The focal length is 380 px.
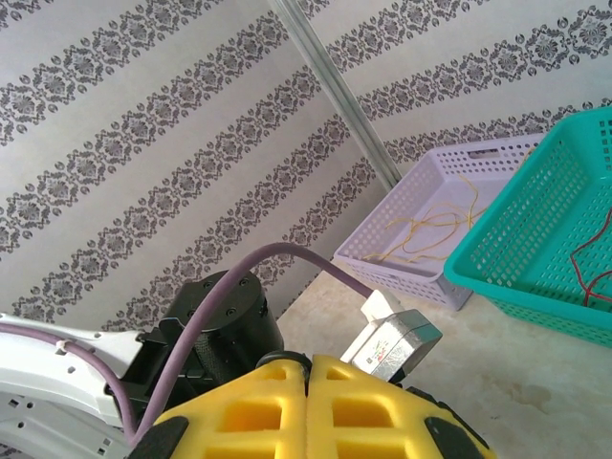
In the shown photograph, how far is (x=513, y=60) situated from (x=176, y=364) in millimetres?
659

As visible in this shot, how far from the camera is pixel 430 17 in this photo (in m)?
0.64

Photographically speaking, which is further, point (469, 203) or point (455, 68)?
point (469, 203)

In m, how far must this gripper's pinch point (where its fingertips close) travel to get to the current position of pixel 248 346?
0.15

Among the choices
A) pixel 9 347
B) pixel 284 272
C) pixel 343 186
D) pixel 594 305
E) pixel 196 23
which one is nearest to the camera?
pixel 9 347

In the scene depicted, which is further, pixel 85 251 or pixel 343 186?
pixel 343 186

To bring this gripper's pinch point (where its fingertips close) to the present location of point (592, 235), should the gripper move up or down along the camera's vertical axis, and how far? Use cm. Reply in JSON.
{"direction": "up", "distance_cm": 3.2}

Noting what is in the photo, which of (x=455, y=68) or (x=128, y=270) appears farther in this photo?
(x=128, y=270)

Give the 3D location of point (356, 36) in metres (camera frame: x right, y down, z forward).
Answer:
(0.104, -0.409, 0.778)

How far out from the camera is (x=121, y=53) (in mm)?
687

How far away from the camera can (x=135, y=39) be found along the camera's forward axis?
0.70 meters

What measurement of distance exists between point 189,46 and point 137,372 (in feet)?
2.19

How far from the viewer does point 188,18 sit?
0.74 metres

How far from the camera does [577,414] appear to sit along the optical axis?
0.36 metres

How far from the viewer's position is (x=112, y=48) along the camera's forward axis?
67.9 centimetres

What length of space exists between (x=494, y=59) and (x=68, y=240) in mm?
799

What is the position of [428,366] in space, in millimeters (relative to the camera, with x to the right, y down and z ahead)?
(165, 179, 504)

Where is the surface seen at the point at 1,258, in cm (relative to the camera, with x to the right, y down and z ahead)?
(-51.2, 4.2, 62.5)

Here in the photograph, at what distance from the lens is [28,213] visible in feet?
2.10

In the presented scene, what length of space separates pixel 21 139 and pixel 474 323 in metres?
0.77

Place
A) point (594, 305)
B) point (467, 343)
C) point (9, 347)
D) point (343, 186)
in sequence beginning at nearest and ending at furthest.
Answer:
point (9, 347)
point (594, 305)
point (467, 343)
point (343, 186)

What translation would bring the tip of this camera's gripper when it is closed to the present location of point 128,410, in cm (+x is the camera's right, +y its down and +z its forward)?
(-12.5, 8.9, 16.8)

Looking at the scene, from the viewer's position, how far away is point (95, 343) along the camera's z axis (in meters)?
0.31

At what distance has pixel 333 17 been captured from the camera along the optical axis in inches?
30.88

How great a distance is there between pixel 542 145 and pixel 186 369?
559 mm

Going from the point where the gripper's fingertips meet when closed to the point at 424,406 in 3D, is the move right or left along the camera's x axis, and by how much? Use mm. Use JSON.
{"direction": "right", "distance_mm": 20}

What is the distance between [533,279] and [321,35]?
26.24 inches
